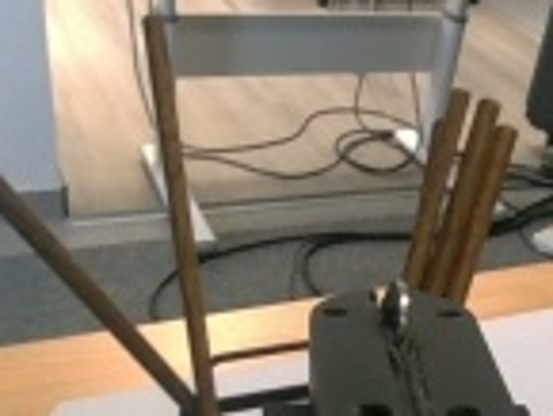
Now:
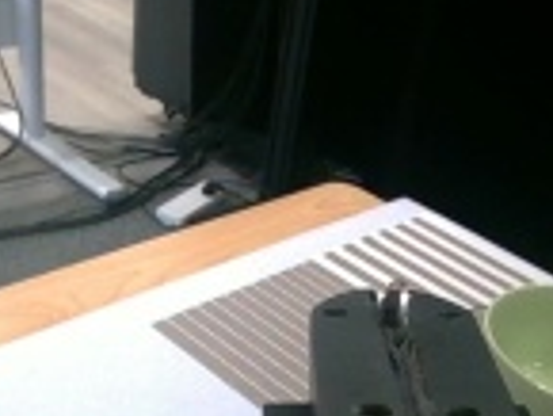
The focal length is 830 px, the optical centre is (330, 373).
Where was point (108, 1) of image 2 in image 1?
[503, 36]
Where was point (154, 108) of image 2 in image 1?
[538, 140]
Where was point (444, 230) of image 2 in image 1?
out of view
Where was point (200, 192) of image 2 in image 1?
out of view
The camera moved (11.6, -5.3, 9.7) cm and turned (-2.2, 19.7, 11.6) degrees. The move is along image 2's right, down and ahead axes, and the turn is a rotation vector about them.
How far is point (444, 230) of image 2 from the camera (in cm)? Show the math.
Same point in image 1: out of view, so can't triangulate
Depth ≈ 69.5 cm
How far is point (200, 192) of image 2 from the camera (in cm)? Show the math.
Same point in image 1: out of view, so can't triangulate
Depth ≈ 204.1 cm
